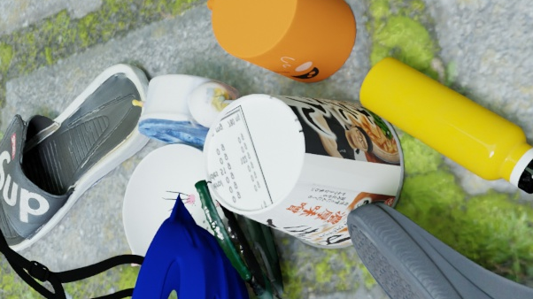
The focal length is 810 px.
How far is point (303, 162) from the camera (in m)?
0.557
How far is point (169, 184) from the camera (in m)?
0.697
